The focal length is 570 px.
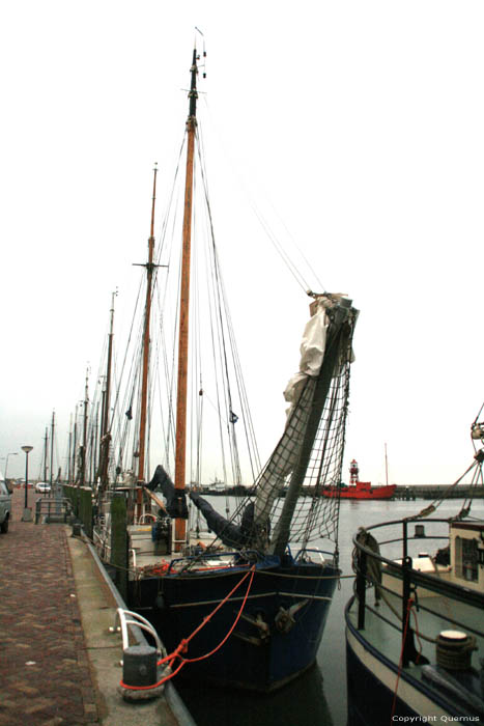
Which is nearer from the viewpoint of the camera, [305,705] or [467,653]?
[467,653]

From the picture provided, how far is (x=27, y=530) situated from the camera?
21453 millimetres

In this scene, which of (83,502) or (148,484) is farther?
(83,502)

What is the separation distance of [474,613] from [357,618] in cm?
148

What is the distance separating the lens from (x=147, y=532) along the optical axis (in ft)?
53.8

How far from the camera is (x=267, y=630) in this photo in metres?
9.94

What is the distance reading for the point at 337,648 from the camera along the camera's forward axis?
15.5 m

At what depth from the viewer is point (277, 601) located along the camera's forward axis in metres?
10.1

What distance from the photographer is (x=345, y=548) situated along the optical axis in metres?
35.8

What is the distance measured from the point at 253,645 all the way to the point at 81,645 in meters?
4.27

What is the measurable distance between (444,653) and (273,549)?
5.57 m

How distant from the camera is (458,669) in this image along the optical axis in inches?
197

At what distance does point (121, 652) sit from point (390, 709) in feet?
10.2

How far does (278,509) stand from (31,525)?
16914 mm

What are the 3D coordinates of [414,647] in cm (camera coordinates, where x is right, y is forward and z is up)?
(164, 540, -271)

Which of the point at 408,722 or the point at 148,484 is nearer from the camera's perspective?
the point at 408,722

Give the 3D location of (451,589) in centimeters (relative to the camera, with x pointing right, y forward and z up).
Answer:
(167, 452, -181)

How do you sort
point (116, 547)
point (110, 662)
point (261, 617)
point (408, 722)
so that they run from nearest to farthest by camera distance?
point (408, 722)
point (110, 662)
point (261, 617)
point (116, 547)

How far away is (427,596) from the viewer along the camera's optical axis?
7.89 metres

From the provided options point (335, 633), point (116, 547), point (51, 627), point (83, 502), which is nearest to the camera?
point (51, 627)

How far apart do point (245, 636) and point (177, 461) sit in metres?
4.63

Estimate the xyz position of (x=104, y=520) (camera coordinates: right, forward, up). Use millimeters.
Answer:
(-4915, 20203, -5599)

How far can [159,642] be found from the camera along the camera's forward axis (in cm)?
673
